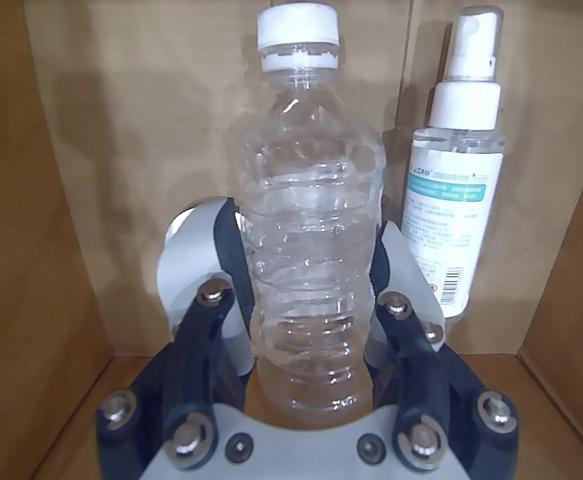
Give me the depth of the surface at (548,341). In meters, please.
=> 0.188 m
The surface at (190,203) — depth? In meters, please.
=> 0.181 m
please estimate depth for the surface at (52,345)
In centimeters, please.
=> 16.8 cm
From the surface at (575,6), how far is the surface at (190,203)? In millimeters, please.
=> 224 mm
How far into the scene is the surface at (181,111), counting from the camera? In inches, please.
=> 6.2 in
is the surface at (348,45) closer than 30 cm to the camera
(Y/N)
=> Y
